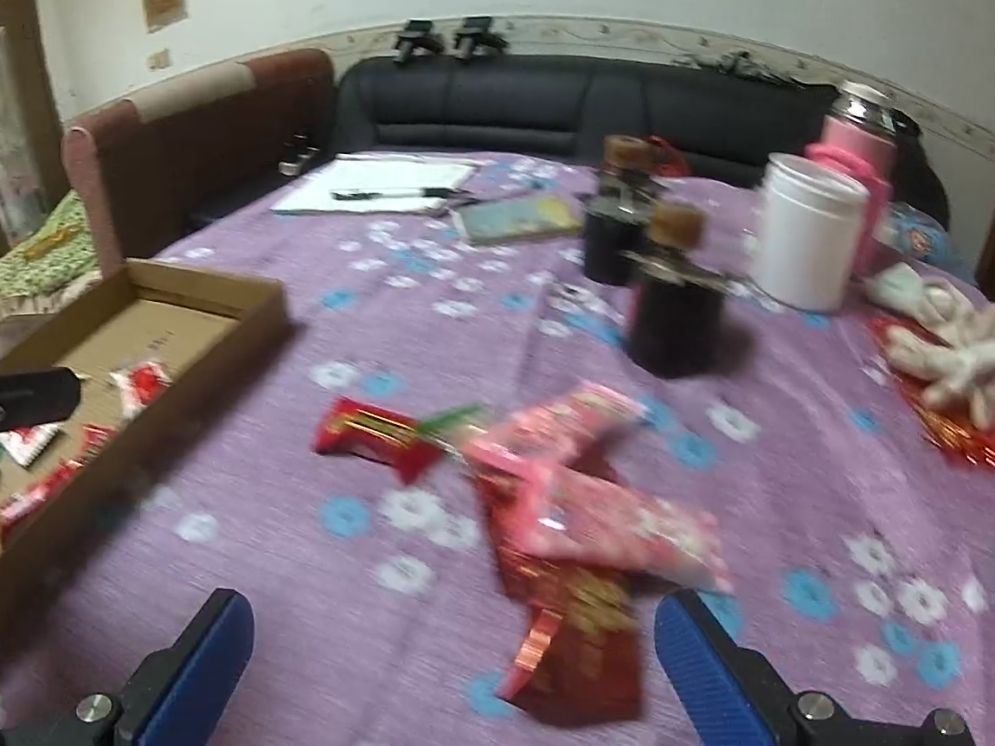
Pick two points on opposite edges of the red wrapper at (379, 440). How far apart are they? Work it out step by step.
Real size ≈ 2.6 cm
Edge pixels: (373, 460), (391, 410)
Apparent size = √((391 − 373)² + (460 − 410)²) = 53 px
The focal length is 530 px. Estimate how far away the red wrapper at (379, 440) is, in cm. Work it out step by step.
Depth = focal length × real size ÷ apparent size = 530 × 2.6 ÷ 53 = 26.0 cm
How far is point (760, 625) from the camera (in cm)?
18.0
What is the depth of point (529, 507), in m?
0.19
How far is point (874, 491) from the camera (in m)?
0.21
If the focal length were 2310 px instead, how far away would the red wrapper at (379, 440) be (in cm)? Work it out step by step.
Depth = focal length × real size ÷ apparent size = 2310 × 2.6 ÷ 53 = 113.3 cm
